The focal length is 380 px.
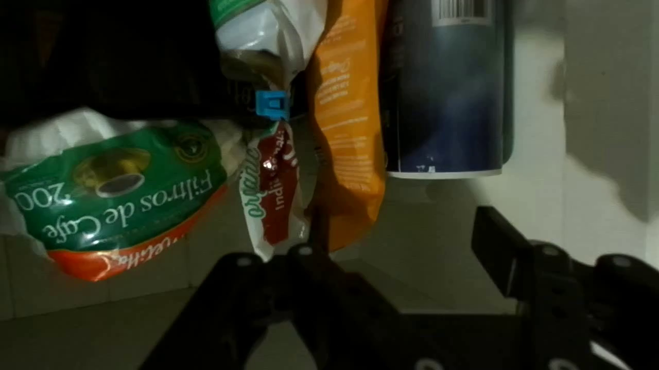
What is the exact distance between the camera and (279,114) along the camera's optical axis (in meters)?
0.20

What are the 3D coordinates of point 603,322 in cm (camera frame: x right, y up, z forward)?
(8.2, -4.2, 11.5)

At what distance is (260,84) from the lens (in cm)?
22.3

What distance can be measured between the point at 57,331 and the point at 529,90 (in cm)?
44.0

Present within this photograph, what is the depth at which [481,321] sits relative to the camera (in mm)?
93

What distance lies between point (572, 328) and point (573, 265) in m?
0.05

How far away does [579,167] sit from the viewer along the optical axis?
0.19 meters

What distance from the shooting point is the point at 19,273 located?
0.37m

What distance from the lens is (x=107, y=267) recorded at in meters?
0.17

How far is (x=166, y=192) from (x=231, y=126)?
0.05m

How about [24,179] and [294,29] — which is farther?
[294,29]

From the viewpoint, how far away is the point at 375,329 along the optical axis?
0.08 meters

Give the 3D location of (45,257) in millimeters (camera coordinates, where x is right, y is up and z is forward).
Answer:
(-134, -33, 177)

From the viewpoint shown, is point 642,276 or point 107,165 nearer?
point 642,276

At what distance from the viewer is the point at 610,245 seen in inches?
7.09

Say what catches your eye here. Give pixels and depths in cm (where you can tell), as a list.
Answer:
- orange packet (350, 117)
- dark blue canister (445, 103): 23.7 cm
- small bag (278, 190): 23.8 cm
- blue clip (272, 105): 19.7 cm

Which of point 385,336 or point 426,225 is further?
point 426,225

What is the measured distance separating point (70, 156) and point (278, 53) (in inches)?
4.30
